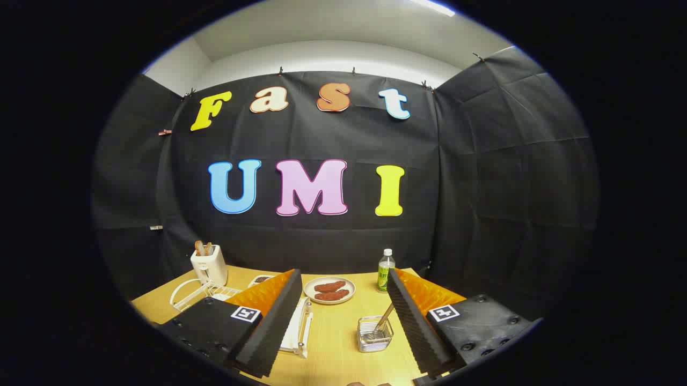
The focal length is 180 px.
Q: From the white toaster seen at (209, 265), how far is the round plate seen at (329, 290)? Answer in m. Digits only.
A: 0.493
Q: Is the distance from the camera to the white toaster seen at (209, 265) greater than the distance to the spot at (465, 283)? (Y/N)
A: N
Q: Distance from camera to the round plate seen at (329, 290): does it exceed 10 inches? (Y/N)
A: Y
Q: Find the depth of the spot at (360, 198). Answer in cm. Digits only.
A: 89.6
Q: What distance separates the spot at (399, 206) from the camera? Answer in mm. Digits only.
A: 939
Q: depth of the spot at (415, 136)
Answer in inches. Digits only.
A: 37.6
